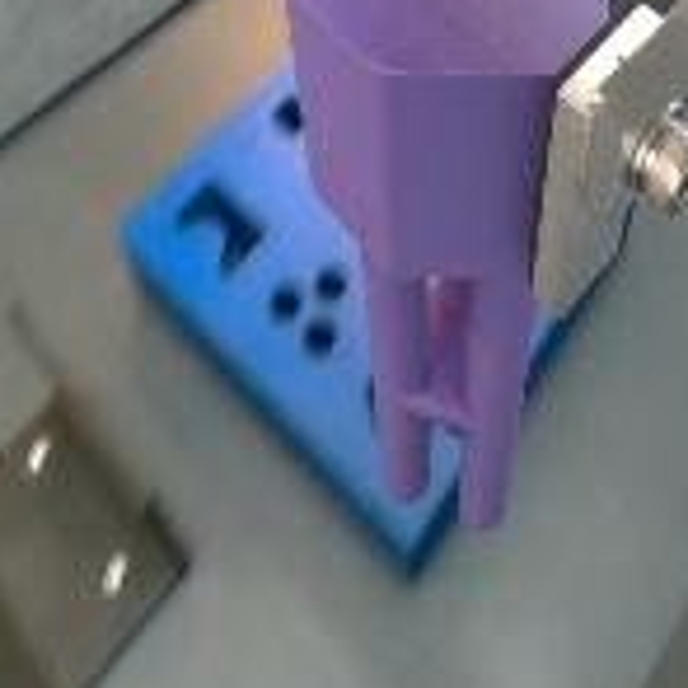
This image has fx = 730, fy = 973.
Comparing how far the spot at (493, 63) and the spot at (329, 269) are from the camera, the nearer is the spot at (493, 63).
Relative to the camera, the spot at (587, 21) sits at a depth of 11.4cm.
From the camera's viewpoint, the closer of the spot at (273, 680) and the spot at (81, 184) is the spot at (273, 680).
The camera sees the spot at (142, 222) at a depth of 44.5cm.
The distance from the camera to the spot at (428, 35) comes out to 11.8cm.
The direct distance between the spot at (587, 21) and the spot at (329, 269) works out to 31.1cm.
